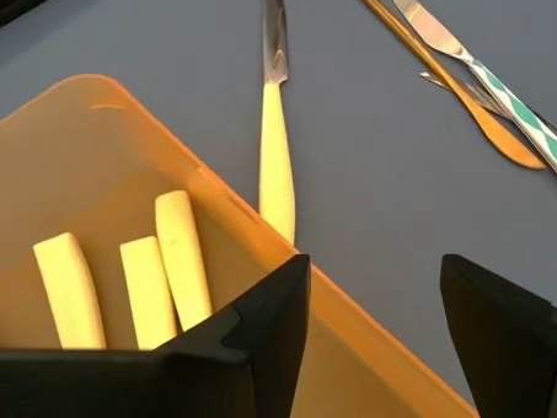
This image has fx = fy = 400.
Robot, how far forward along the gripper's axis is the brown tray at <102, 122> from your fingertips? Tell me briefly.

Around 12 cm forward.

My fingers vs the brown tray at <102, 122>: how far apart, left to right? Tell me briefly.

From here, 14 cm left.

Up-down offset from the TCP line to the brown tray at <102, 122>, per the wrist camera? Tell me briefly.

Nudge it 2 cm up.

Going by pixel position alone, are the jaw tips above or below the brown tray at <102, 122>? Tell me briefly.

The jaw tips appear below the brown tray at <102, 122> in the camera image.

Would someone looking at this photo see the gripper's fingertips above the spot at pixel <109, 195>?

No.

